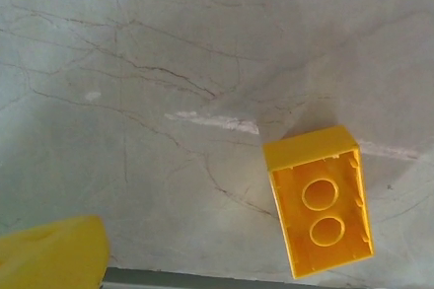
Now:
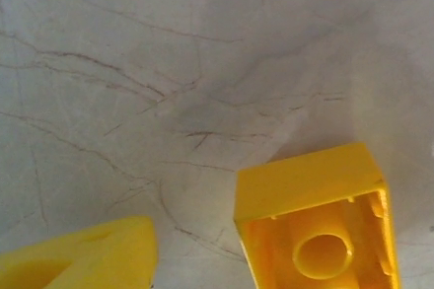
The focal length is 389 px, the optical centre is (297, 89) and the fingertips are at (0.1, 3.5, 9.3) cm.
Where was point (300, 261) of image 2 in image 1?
[305, 199]
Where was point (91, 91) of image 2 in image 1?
[167, 92]
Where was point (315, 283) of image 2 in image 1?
[315, 213]
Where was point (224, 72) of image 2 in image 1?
[254, 80]
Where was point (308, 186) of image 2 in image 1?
[311, 150]
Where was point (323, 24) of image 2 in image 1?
[318, 49]
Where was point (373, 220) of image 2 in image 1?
[350, 171]
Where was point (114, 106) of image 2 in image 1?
[182, 102]
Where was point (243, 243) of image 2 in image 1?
[272, 185]
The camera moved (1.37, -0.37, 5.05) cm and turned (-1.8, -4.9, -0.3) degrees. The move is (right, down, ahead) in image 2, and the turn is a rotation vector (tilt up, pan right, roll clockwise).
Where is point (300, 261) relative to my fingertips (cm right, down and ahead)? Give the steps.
Same point in image 1: (305, 199)
Lens distortion: small
With the camera's turn undone = (305, 199) rotated by (1.8, 4.9, 0.3) degrees = (338, 187)
Parallax in y = 187 − 261 = -74 px
Pixels from centre = 187 − 89 = 98 px
Depth = (focal length × move down − pixels from centre × move ahead) / parallax = (389 × (-0.37) − 98 × 5.05) / (-74) = (-143.93 − 494.9) / (-74) = -638.83 / (-74) = 8.6 cm
Right of the camera = (x − centre x) × depth / focal length = (300 − 297) × 8.6 / 389 = 0.1 cm
Down from the camera = (y − centre y) × depth / focal length = (261 − 89) × 8.6 / 389 = 3.8 cm
From the fingertips = (right, down, depth) − fingertips = (0.1, 3.8, 8.6) − (0.1, 3.5, 9.3) = (0.0, 0.3, -0.7) cm
Is that point where the fingertips would close? yes
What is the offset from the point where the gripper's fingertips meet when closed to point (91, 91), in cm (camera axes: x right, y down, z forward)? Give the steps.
Same point in image 1: (167, 92)
Lens distortion: small
With the camera's turn undone = (167, 92) rotated by (1.8, 4.9, 0.3) degrees = (203, 79)
Parallax in x = 203 − 91 = 112 px
Pixels from centre = 203 − 297 = -94 px
Depth = (focal length × move right − pixels from centre × move ahead) / parallax = (389 × 1.37 − (-94) × 5.05) / 112 = (532.93 − (-474.7)) / 112 = 1007.63 / 112 = 9.0 cm
Right of the camera = (x − centre x) × depth / focal length = (91 − 297) × 9.0 / 389 = -4.8 cm
Down from the camera = (y − centre y) × depth / focal length = (91 − 89) × 9.0 / 389 = 0.0 cm
From the fingertips = (right, down, depth) − fingertips = (-4.8, 0.0, 9.0) − (0.1, 3.5, 9.3) = (-4.9, -3.5, -0.3) cm
Is that point where the fingertips would close? no
